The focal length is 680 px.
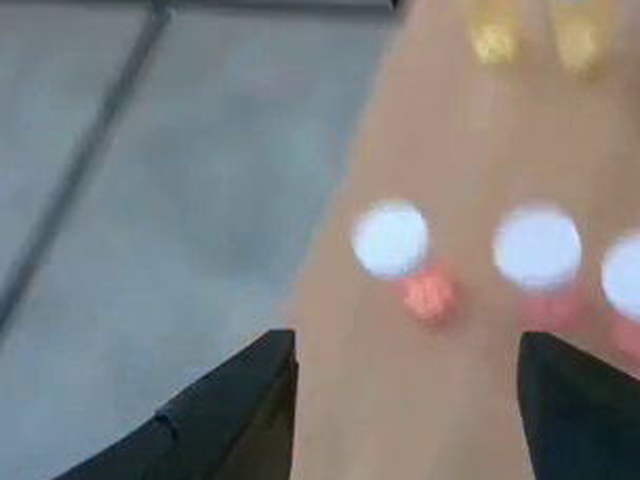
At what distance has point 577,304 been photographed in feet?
0.83

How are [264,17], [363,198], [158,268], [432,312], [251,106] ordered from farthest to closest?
[264,17] > [251,106] > [158,268] > [363,198] > [432,312]

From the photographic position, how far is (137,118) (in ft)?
6.32

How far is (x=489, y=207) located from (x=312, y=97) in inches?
57.72

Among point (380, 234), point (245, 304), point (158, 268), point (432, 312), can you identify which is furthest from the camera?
point (158, 268)

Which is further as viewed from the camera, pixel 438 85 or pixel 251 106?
pixel 251 106

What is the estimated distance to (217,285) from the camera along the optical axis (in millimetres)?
1578

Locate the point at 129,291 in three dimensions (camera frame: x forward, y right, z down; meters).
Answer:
(1.673, -0.458, 0.125)

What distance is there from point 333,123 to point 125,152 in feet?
2.01

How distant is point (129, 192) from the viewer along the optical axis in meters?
1.82

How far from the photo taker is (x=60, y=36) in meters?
2.23

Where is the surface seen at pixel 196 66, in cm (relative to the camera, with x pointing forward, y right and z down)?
(193.3, -34.2, -48.6)

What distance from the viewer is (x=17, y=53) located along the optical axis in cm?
227.7

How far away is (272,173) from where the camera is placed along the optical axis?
5.439ft

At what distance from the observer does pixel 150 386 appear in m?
1.53

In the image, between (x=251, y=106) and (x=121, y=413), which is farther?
(x=251, y=106)

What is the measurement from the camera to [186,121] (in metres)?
1.85

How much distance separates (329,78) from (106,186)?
2.182ft

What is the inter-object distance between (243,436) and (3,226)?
2.06 m

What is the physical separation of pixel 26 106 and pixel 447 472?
217.2 cm

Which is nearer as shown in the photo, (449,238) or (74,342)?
(449,238)

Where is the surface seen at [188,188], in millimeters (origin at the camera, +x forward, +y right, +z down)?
(1744, -330, -130)

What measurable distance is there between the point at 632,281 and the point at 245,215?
1465 mm
